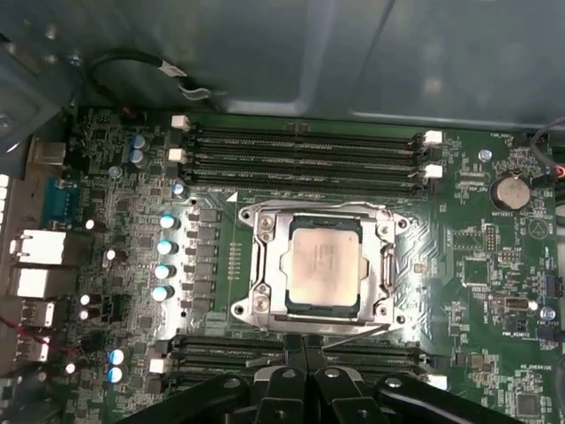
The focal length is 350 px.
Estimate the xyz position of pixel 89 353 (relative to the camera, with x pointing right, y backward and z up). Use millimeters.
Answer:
(-107, -194, -77)

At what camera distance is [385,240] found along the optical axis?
0.668 feet

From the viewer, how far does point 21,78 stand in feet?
0.47

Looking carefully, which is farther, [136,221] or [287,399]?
[136,221]

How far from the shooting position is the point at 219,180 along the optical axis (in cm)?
21.0

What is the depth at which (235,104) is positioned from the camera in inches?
8.49

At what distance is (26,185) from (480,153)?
263 mm

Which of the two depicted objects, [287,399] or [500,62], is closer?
[287,399]

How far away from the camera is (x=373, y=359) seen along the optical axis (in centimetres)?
19.7

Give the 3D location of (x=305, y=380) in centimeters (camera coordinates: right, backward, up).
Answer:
(0.8, -10.7, -5.0)

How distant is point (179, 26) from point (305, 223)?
0.388ft

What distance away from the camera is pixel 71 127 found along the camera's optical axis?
0.21 m

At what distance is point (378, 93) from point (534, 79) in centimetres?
7.2

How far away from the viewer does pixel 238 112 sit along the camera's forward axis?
220 mm

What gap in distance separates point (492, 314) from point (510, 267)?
3.1 centimetres

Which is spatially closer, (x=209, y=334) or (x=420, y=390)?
(x=420, y=390)

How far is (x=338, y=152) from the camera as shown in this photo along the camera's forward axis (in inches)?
8.39

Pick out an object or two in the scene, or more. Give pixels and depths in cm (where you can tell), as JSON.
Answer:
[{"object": "thin wire lever", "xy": [365, 335]}, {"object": "cpu cover", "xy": [264, 259], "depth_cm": 20.2}]
